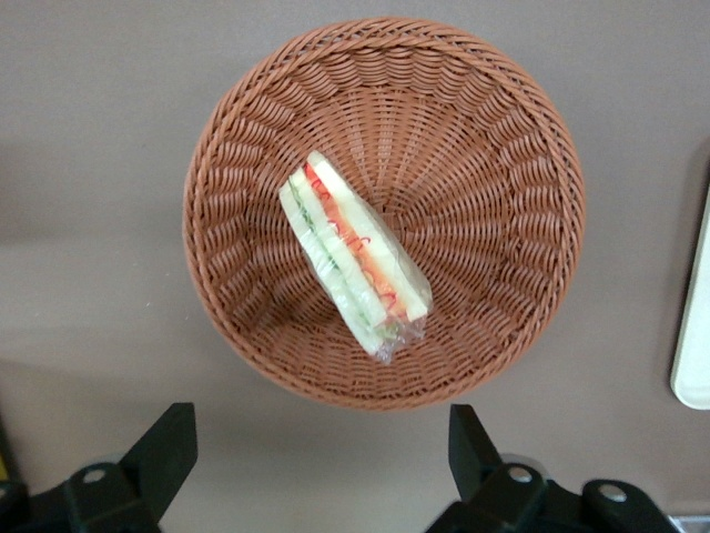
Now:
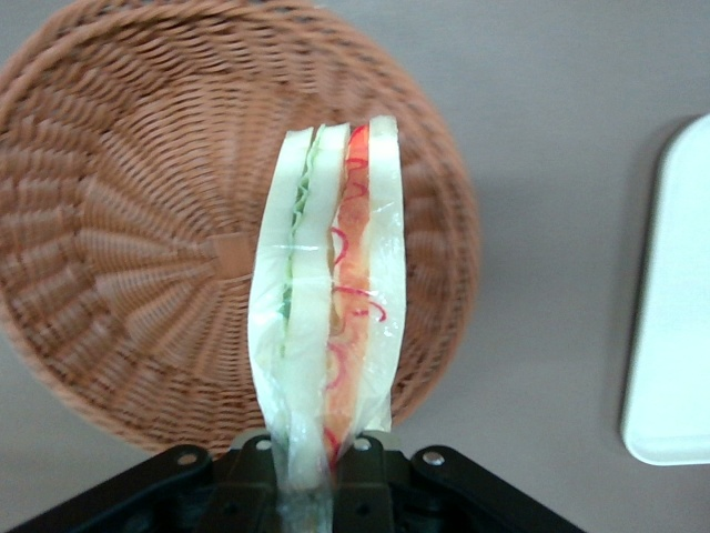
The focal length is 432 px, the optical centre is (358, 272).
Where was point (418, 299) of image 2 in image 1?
[525, 266]
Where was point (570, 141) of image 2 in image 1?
[642, 144]
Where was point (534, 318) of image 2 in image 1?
[604, 286]
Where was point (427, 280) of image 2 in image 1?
[535, 250]
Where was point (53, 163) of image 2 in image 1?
[246, 155]
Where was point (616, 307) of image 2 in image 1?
[670, 277]
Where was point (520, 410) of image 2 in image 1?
[589, 364]
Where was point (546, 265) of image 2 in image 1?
[617, 243]
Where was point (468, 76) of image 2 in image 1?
[567, 92]
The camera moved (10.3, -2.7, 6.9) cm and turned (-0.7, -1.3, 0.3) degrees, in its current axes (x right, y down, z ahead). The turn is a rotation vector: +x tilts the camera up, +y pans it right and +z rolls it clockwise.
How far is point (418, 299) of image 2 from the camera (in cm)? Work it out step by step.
Match in image 1: (525, 266)
Lens distortion: small
Corrected for the turn = (525, 266) rotated by (0.7, 1.3, -0.3) degrees = (536, 260)
Parallax in x = 536 - 418 = 118 px
Pixels from centre = 536 - 358 = 178 px
Depth = (focal length * move right - pixels from centre * move ahead) / parallax = (432 * 10.3 - 178 * 6.9) / 118 = (4449.6 - 1228.2) / 118 = 3221.4 / 118 = 27.3 cm
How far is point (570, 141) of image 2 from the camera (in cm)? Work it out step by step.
Match in image 1: (642, 144)
Lens distortion: small
Corrected for the turn = (642, 144) rotated by (0.7, 1.3, -0.3) degrees = (657, 135)
Parallax in x = 657 - 570 = 87 px
Pixels from centre = 657 - 358 = 299 px
Depth = (focal length * move right - pixels from centre * move ahead) / parallax = (432 * 10.3 - 299 * 6.9) / 87 = (4449.6 - 2063.1) / 87 = 2386.5 / 87 = 27.4 cm
